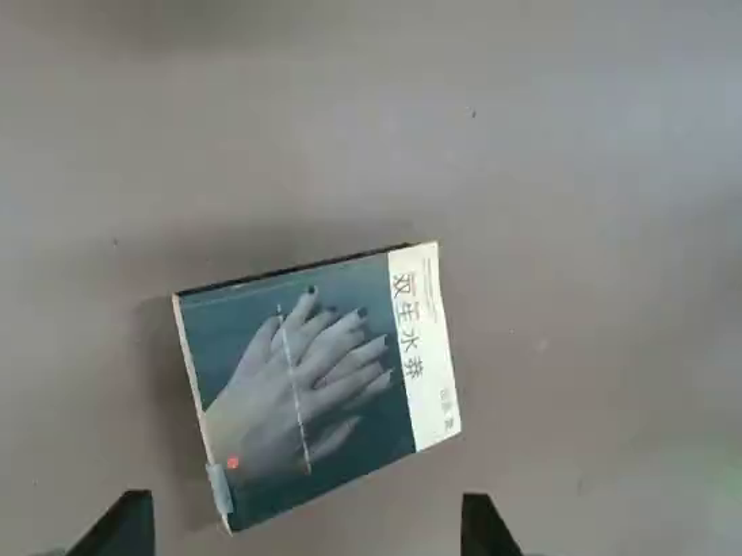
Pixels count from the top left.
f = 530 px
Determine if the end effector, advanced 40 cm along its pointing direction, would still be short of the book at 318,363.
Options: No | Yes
No
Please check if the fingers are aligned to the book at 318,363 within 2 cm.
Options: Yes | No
Yes
